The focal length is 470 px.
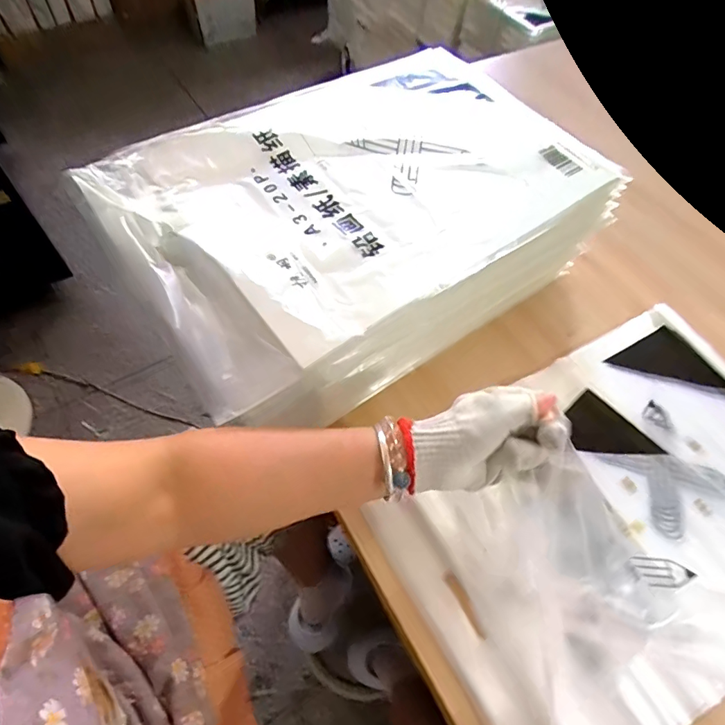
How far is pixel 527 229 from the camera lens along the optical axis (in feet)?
1.487

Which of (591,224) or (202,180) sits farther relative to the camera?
(591,224)

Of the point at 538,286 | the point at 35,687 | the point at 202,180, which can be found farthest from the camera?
the point at 538,286

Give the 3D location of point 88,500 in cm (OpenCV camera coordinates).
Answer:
(-16.0, 8.1, 27.2)

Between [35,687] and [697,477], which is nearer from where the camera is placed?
[35,687]

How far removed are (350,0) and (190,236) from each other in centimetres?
217.0

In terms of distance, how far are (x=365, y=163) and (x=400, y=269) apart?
0.156 m

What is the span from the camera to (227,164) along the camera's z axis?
0.477m

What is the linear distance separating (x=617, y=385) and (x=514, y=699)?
0.365 m

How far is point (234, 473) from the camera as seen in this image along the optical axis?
33.0 centimetres

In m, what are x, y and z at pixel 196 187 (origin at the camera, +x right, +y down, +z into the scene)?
(-0.164, -0.172, 0.459)

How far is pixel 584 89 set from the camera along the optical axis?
1.175 meters

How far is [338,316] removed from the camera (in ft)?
1.261

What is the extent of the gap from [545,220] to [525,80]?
0.878 meters

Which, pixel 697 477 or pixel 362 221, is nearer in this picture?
pixel 362 221

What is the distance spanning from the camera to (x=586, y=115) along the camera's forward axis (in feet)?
3.957

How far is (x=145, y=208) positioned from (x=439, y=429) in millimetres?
333

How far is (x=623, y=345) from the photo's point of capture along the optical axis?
61.1cm

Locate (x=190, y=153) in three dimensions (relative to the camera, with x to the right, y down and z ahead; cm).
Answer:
(-17.9, -21.7, 48.5)

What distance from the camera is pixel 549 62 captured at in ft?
3.653

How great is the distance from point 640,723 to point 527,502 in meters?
0.226

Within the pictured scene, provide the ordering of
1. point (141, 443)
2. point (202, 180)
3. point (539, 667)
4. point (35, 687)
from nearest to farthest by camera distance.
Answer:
point (35, 687) < point (141, 443) < point (539, 667) < point (202, 180)

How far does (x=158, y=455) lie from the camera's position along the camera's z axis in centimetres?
32.1
